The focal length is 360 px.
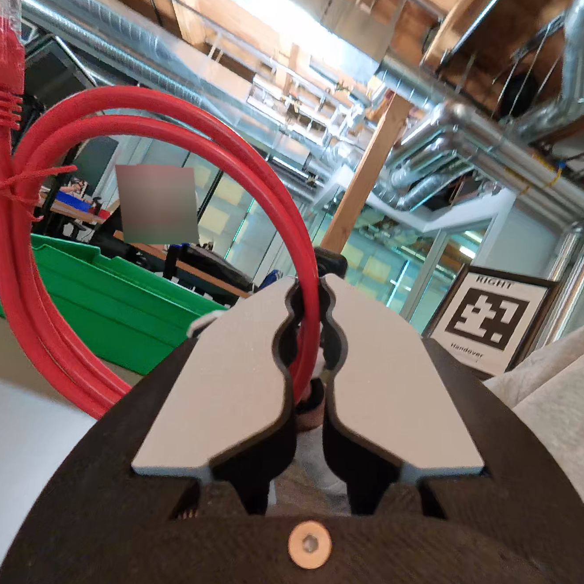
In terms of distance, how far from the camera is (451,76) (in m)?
3.002

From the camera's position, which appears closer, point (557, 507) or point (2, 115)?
point (557, 507)

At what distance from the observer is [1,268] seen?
5.25 inches

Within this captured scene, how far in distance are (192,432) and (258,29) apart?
16.525 ft

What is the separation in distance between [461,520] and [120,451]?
0.200ft

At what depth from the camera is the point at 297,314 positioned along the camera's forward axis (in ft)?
0.401

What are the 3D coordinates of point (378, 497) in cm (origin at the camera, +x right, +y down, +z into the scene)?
(1.8, 4.2, 6.9)

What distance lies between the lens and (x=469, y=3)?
2283 millimetres

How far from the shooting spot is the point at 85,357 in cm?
14.8

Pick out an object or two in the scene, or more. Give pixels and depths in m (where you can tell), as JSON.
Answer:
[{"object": "green bin", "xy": [112, 292], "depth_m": 0.446}, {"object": "coiled red network cable", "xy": [30, 292]}, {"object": "marker sign", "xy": [488, 319], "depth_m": 0.859}]

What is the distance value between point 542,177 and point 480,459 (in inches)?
123.66

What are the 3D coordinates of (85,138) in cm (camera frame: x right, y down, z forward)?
(-6.6, -4.9, 12.1)

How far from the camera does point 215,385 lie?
0.266ft

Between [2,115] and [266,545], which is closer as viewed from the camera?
[266,545]

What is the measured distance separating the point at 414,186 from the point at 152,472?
173.46 inches

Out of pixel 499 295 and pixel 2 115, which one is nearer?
pixel 2 115

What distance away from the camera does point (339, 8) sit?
96.06 inches

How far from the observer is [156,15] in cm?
491.8
